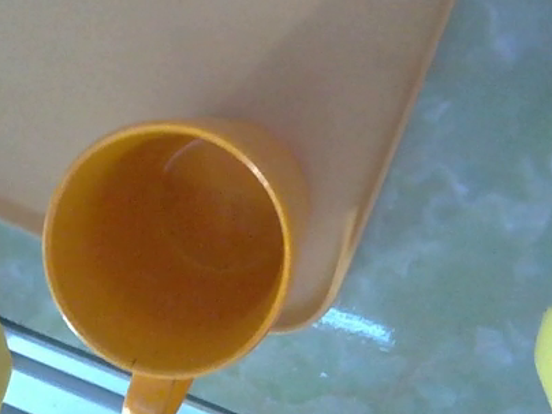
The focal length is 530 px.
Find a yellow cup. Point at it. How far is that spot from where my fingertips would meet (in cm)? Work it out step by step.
Where the fingertips would meet: pixel (272, 337), depth ≈ 9.3 cm
Yellow cup: pixel (178, 217), depth ≈ 25.7 cm
Ahead = object depth - fingertip depth = 25.7 - 9.3 = 16.4 cm
Right of the fingertips ≈ -4.2 cm
Down from the fingertips ≈ 0.6 cm
Straight-line distance = √(ahead² + right² + down²) = √(16.4² + (-4.2)² + 0.6²) = 16.9 cm
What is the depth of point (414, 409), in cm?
25.5
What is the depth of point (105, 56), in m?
0.265
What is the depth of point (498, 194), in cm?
24.5
